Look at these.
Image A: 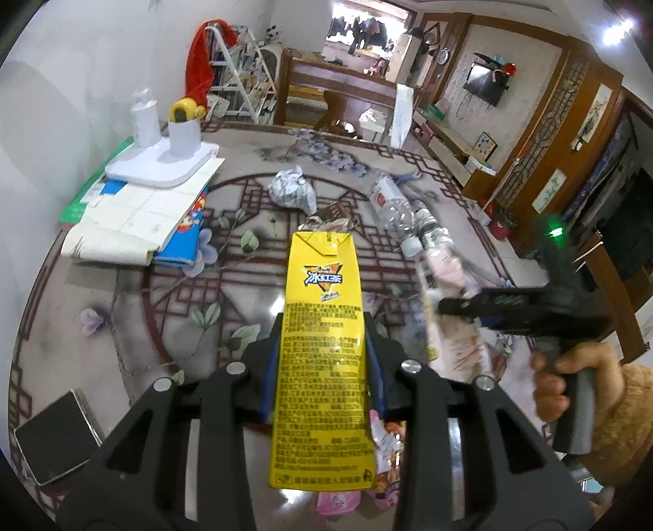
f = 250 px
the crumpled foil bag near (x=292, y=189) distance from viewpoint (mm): 356
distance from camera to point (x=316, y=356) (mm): 97
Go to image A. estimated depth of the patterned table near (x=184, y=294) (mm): 260
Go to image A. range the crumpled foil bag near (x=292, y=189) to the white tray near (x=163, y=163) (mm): 235
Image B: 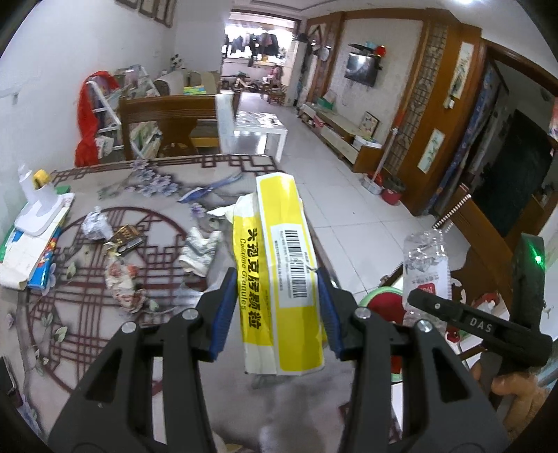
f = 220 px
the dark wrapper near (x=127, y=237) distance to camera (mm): 344
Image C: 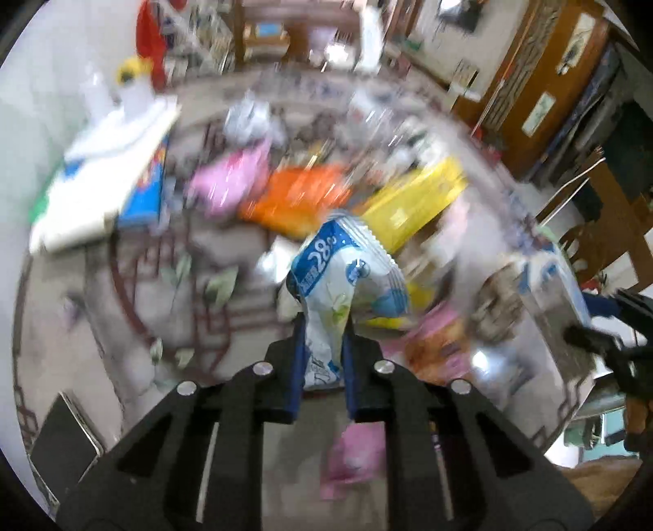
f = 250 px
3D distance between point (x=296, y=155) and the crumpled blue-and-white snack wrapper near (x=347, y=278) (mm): 260
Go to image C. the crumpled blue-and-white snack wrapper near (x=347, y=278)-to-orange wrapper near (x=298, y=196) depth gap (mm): 113
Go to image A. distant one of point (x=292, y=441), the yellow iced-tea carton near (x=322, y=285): yellow iced-tea carton near (x=322, y=285)
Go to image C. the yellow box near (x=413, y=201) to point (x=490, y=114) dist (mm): 2687
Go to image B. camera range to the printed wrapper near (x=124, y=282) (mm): 242
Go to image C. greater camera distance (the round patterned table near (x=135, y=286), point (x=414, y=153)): point (x=414, y=153)
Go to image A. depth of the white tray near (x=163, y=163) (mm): 341
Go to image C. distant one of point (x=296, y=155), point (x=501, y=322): point (x=296, y=155)
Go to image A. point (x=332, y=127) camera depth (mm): 668
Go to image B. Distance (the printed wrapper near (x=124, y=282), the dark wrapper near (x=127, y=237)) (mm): 136
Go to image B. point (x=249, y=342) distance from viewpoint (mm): 101
